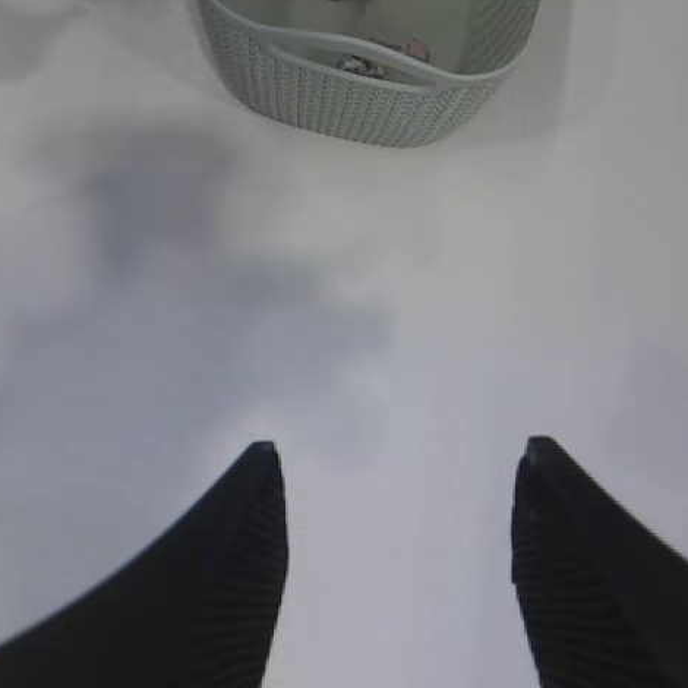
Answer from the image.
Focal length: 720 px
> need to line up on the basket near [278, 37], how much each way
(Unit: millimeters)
left 42, up 53
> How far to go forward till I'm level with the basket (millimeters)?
204
